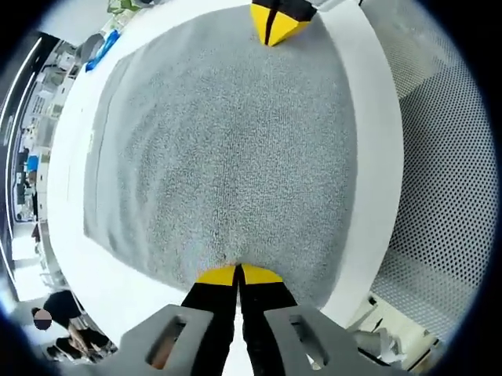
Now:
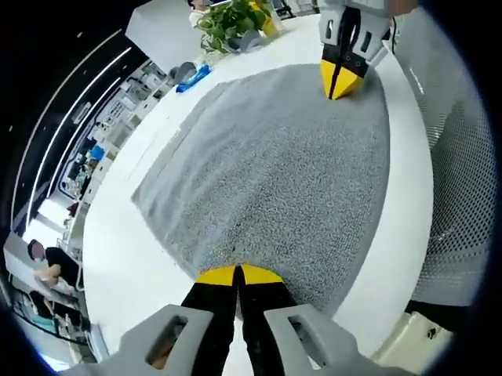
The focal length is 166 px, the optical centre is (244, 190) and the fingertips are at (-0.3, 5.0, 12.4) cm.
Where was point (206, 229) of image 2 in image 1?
[183, 246]
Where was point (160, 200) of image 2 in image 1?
[114, 229]
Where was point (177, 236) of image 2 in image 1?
[157, 262]
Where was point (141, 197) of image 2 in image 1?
[94, 232]
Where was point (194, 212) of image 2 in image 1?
[158, 232]
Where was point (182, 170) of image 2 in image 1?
[118, 186]
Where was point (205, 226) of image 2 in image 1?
[181, 243]
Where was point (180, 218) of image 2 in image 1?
[148, 243]
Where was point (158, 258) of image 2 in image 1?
[151, 286]
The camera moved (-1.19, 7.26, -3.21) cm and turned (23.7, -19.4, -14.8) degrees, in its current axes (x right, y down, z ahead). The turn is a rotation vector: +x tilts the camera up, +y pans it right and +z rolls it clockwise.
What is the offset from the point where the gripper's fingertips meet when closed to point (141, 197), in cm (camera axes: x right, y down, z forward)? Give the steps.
In image 1: (94, 232)
Lens distortion: too large to triangulate
Depth by eye ≈ 26.9 cm
Right of the camera ≈ -19.4 cm
Down from the camera ≈ 1.4 cm
Offset = (right, down, depth) - fingertips = (-19.4, 1.4, 26.9) - (-0.3, 5.0, 12.4) = (-19.1, -3.6, 14.5) cm
Would closing now pinch that exact spot? no
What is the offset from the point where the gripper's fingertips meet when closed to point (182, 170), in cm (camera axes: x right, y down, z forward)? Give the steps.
In image 1: (118, 186)
Lens distortion: too large to triangulate
Depth by eye ≈ 23.0 cm
Right of the camera ≈ -9.1 cm
Down from the camera ≈ -2.9 cm
Offset = (right, down, depth) - fingertips = (-9.1, -2.9, 23.0) - (-0.3, 5.0, 12.4) = (-8.8, -7.9, 10.6) cm
Would closing now pinch that exact spot? no
